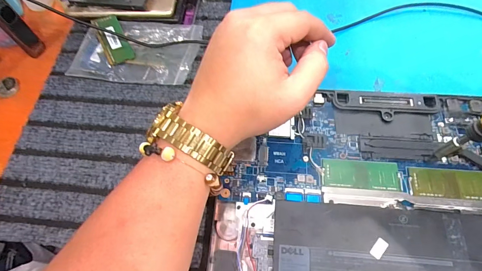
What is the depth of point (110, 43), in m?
0.363
